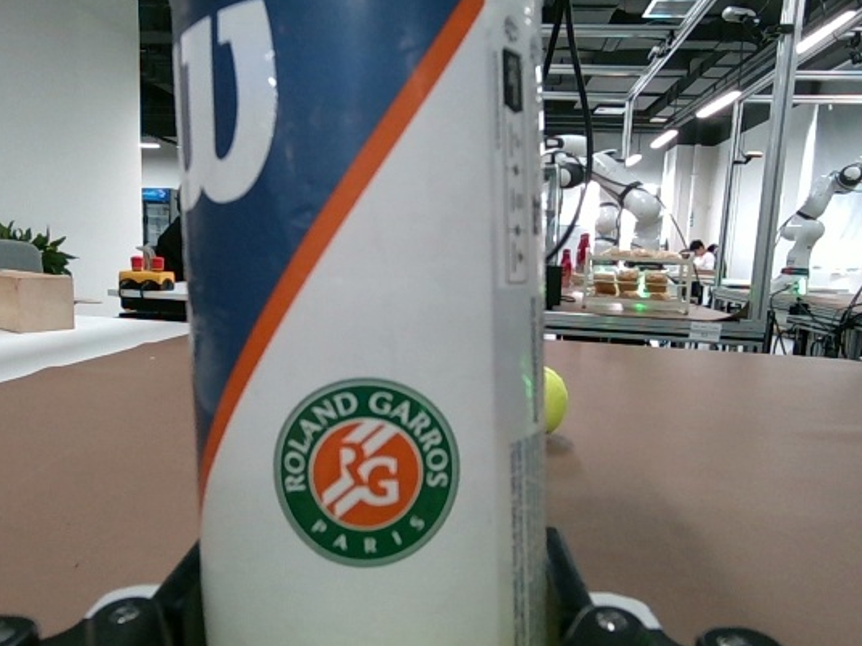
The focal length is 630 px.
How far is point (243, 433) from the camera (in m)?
0.099
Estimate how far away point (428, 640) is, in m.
0.099
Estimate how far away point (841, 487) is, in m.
0.450
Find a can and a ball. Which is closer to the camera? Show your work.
Can: pixel (361, 105), depth ≈ 8.9 cm
Ball: pixel (560, 392), depth ≈ 52.7 cm
Compare the depths: 8.9 < 52.7
Closer: can
